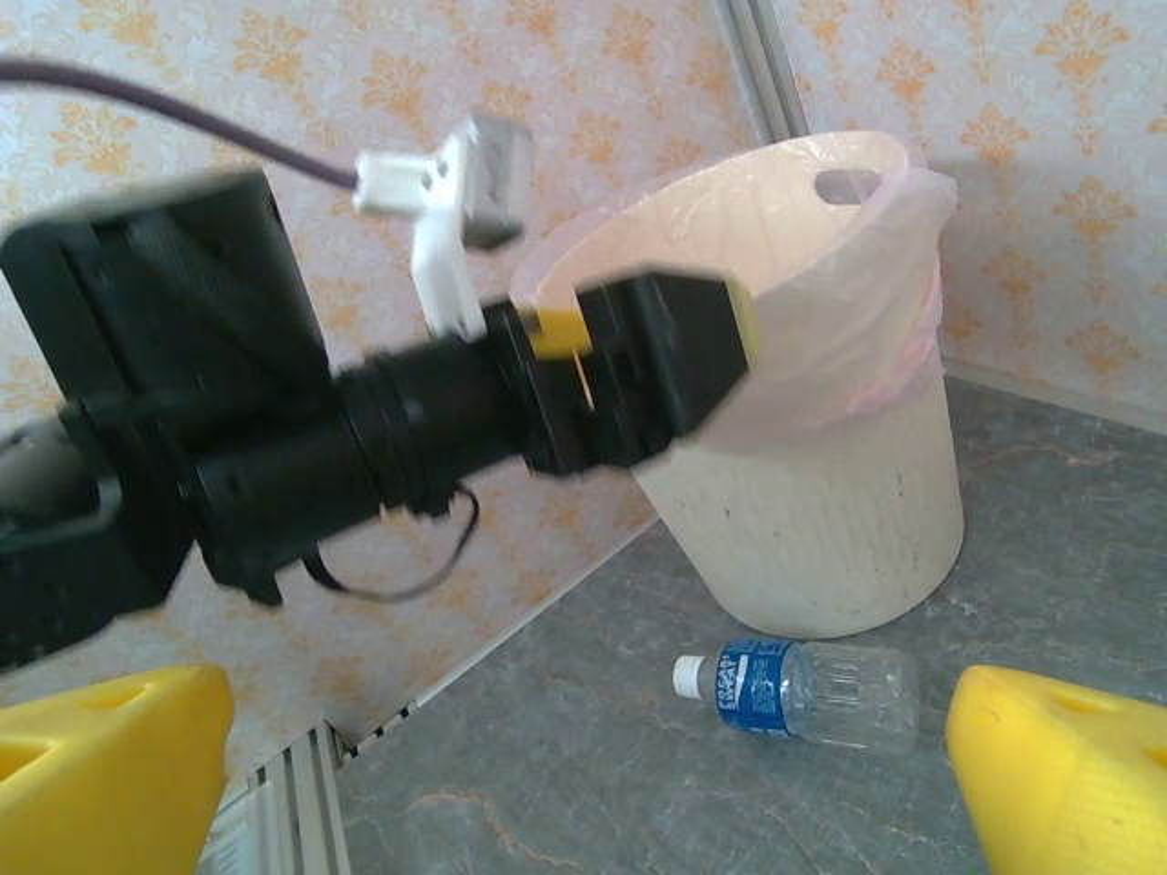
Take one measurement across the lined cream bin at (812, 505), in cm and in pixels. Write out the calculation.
Real size ~ 36.6 cm
Edge pixels: (688, 175), (951, 566)
Size in the image = sqrt((951 - 688)**2 + (566 - 175)**2) = 471 px
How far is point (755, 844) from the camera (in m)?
0.444
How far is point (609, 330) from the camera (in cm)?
23.6
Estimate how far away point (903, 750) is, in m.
0.449
